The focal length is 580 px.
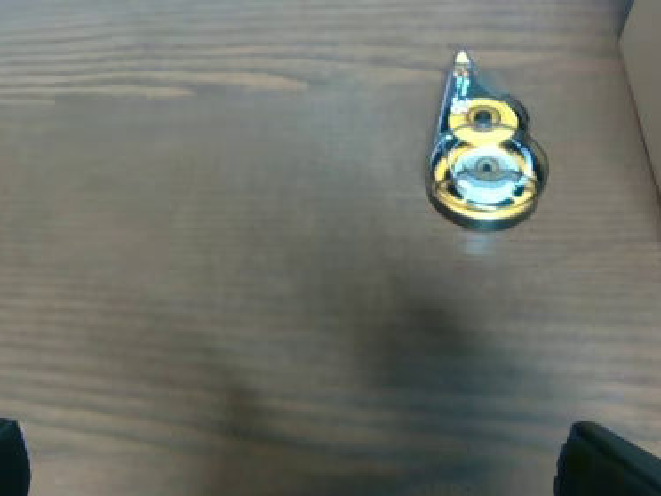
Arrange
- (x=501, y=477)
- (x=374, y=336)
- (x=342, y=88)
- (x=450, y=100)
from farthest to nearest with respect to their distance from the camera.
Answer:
(x=342, y=88), (x=450, y=100), (x=374, y=336), (x=501, y=477)

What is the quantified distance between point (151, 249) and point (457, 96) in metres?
0.15

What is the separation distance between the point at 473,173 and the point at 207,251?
115 mm

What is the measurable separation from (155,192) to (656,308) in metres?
0.21

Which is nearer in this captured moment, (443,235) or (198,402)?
(198,402)

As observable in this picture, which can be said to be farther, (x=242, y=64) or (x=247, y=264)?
(x=242, y=64)

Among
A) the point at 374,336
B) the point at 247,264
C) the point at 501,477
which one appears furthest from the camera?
the point at 247,264

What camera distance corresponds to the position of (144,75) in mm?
308

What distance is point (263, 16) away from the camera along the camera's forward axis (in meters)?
0.33

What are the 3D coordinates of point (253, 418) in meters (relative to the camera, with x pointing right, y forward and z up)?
(-0.028, 0.202, -0.060)

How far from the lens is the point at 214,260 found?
24.0 centimetres

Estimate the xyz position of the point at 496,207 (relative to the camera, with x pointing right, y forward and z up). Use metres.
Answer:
(0.065, 0.235, 0.016)

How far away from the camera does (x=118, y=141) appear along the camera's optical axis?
0.28 meters

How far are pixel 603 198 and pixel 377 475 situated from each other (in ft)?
0.47

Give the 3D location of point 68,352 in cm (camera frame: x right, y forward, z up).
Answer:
(-10.4, 22.1, -4.2)

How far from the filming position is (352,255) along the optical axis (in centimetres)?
23.6

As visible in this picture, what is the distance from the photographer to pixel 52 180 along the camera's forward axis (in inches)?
10.70

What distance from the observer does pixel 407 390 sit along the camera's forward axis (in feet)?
0.67

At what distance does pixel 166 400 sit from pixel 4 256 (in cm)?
10.9

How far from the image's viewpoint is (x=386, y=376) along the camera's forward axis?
0.682 ft

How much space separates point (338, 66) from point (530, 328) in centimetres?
16.3

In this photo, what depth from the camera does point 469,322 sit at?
217mm

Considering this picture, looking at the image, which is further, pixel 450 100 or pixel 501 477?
pixel 450 100
